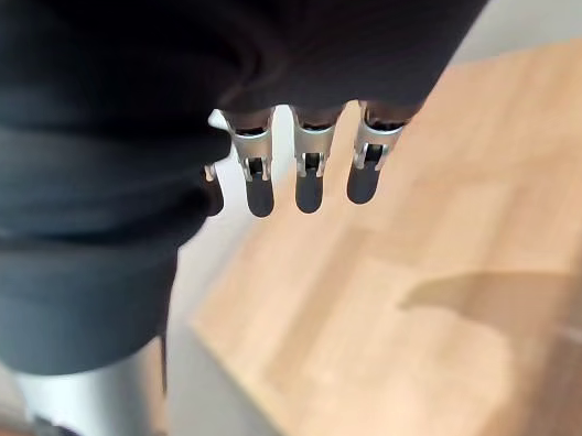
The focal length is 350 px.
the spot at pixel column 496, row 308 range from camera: 13 cm.
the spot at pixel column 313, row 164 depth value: 13 cm.
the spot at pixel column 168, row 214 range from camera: 5 cm.
